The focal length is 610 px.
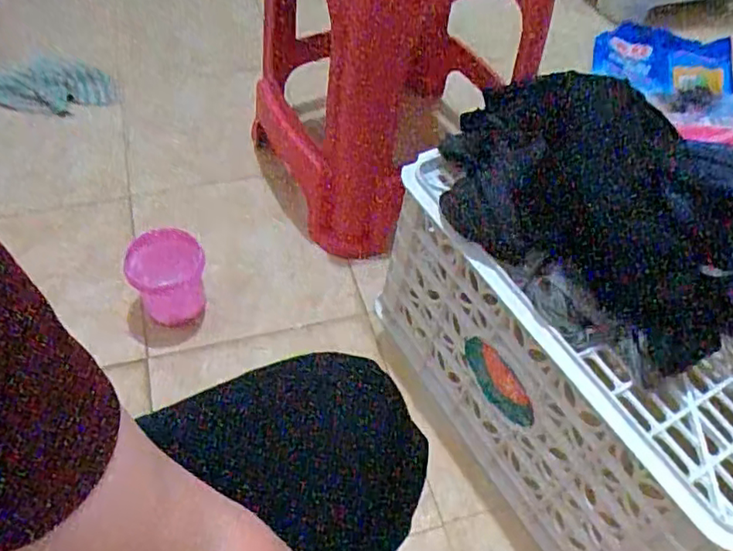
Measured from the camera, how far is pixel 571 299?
1.953 feet

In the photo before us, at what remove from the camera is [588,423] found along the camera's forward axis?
55.7cm

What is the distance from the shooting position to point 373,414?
1.352 ft

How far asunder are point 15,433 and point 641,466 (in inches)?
18.01

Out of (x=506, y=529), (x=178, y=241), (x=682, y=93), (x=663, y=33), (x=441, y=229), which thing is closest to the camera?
(x=441, y=229)

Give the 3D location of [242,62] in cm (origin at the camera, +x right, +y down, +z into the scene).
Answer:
(-20.2, -34.6, 99.0)

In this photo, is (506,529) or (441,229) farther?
(506,529)

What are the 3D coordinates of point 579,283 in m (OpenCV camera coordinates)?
(0.206, 0.008, 0.590)

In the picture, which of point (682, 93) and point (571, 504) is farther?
point (682, 93)

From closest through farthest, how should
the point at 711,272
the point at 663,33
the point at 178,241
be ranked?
the point at 711,272 → the point at 178,241 → the point at 663,33

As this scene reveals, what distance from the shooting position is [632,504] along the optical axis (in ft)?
1.835

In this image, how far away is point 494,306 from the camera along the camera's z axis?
0.637m

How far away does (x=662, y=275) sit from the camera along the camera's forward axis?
57.2 centimetres

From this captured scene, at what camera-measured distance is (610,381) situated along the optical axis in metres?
0.547

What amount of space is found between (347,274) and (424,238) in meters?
0.221

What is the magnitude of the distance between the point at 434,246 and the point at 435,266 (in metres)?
0.025

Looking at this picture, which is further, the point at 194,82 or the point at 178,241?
the point at 194,82

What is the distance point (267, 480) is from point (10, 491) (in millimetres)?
161

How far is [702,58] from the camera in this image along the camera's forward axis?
4.155ft

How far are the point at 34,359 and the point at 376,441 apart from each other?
0.228 m

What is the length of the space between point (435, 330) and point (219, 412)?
41.5cm

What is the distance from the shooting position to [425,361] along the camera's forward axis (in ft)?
2.687

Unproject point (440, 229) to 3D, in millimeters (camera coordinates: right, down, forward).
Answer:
(79, -49, 654)
